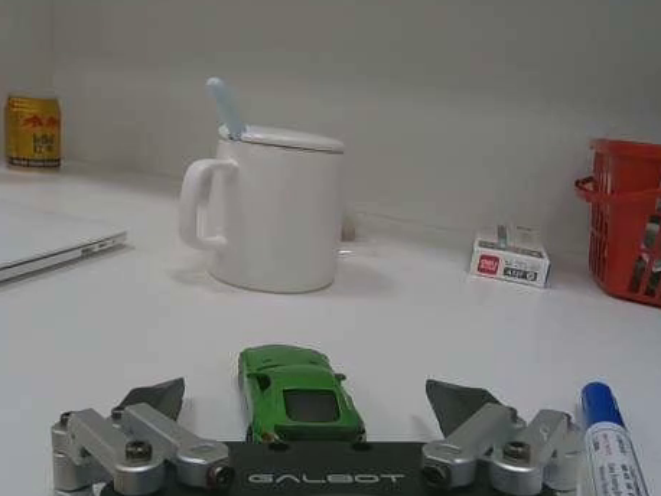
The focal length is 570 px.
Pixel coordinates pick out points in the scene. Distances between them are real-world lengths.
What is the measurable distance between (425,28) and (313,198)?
352 millimetres

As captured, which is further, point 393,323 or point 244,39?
point 244,39

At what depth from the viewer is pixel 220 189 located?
344 millimetres

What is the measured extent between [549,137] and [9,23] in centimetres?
67.4

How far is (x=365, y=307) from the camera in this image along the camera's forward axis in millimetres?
350

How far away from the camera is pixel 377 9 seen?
0.626 meters

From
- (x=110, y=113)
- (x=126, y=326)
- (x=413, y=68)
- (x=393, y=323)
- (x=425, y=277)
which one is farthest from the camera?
(x=110, y=113)

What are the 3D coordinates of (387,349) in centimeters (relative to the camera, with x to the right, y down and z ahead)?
(2.9, 5.3, 29.4)

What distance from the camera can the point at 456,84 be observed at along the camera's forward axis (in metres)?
0.615

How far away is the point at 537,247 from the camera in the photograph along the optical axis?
489mm

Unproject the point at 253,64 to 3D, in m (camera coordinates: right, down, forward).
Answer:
(-0.094, -0.223, 0.684)

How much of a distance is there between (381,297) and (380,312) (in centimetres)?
2.7

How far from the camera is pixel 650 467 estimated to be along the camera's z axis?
0.220 metres

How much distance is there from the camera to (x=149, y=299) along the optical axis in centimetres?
31.3

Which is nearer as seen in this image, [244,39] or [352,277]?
[352,277]

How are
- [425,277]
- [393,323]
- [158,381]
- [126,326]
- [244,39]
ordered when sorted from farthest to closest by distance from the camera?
1. [244,39]
2. [425,277]
3. [393,323]
4. [126,326]
5. [158,381]

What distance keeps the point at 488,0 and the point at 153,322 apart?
48.9 centimetres

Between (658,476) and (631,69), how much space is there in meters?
0.460

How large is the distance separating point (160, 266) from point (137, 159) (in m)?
0.442

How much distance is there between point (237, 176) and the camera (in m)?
0.338

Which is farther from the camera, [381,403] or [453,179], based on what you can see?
[453,179]

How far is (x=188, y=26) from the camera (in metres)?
0.702

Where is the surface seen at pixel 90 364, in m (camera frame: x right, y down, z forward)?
(-0.102, 0.050, 0.230)
